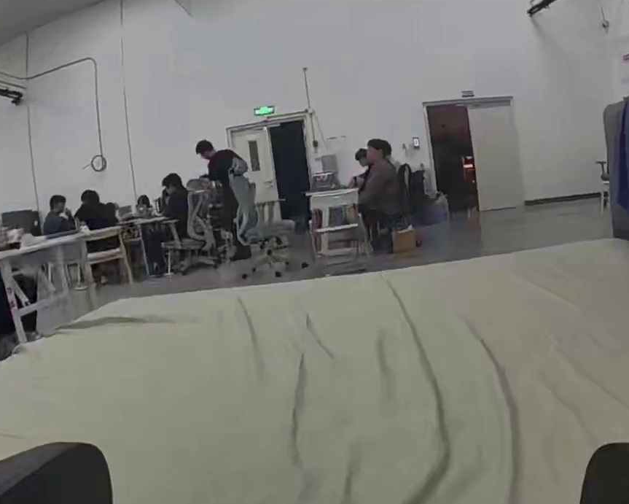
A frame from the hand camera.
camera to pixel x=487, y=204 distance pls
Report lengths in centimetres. Approximately 706.7 cm.
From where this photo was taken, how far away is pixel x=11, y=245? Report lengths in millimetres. It's about 1512 mm away.
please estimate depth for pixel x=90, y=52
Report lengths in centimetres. I'd estimate 693.1 cm.
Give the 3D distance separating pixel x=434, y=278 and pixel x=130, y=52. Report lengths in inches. About 313.1 in.
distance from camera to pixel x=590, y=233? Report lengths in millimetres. Approximately 4010 mm.
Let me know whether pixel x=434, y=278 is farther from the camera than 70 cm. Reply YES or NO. YES
